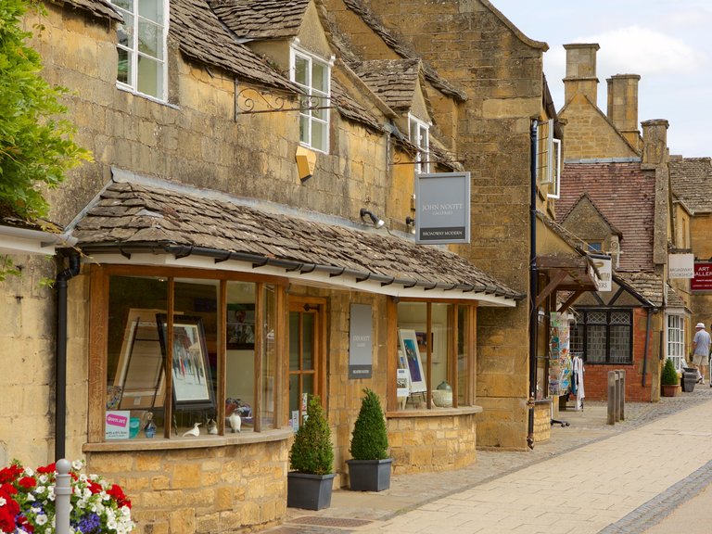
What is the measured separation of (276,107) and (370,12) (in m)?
8.38

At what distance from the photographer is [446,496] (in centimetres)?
1403

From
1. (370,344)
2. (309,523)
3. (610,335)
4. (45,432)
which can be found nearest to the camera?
(45,432)

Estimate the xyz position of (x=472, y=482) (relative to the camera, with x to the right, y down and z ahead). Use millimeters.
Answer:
(1472, 2728, 15430)

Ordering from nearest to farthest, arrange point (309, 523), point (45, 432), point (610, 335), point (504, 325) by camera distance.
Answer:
point (45, 432) < point (309, 523) < point (504, 325) < point (610, 335)

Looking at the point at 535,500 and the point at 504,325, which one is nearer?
the point at 535,500

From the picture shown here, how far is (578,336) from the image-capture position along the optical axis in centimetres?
3277

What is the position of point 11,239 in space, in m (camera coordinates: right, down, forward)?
(-2.27, -0.18, 8.13)

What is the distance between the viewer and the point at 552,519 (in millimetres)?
12151

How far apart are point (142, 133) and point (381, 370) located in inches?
247

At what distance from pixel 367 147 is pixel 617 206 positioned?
22233 mm

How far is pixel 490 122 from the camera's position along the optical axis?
1970cm

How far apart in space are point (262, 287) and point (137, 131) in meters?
1.91

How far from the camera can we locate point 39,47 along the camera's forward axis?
9610 millimetres

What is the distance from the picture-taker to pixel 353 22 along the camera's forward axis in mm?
20038

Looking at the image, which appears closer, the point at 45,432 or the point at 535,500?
the point at 45,432

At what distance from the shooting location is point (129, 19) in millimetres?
11116

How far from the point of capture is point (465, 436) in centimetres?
1742

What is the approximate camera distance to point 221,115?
12.3 metres

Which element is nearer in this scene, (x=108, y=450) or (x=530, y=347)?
(x=108, y=450)

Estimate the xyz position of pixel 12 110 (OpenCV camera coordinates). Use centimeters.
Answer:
(-220, -100, 788)

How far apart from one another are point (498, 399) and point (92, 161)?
37.6ft

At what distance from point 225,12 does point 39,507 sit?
870cm
